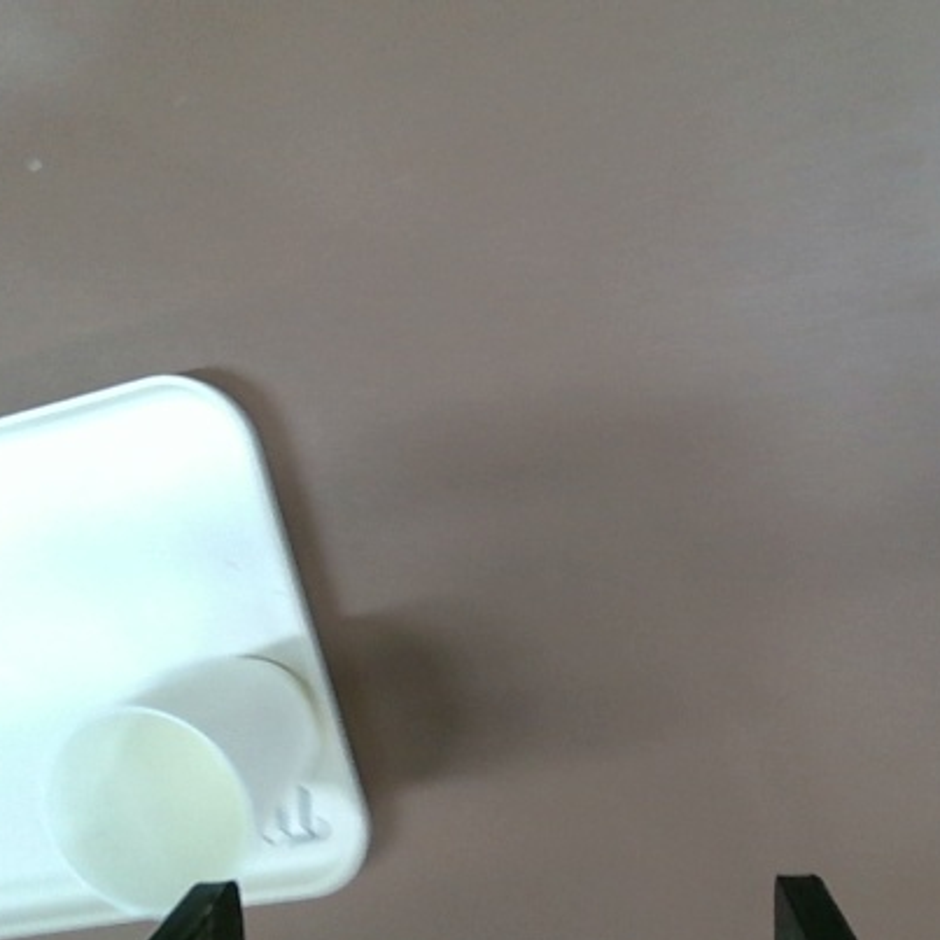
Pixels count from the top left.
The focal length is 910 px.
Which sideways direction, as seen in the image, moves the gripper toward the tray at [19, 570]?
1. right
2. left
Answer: 2.
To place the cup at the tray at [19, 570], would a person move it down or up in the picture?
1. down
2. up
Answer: 2.
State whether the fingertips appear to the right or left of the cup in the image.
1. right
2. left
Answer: 1.
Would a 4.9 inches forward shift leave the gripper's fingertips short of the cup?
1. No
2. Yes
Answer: 2.
